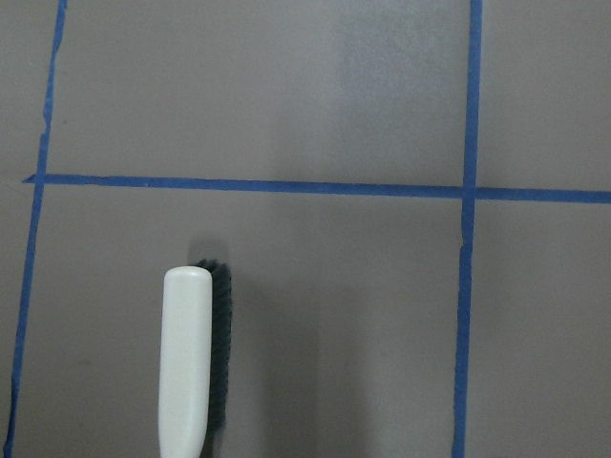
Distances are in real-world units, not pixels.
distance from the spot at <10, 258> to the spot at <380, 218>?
0.359 m
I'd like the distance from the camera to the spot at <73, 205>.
0.424 m
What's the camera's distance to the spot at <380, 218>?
0.376 m
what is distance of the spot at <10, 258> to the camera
0.430 m
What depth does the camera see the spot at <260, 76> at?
0.405 m
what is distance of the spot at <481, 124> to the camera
0.370 m
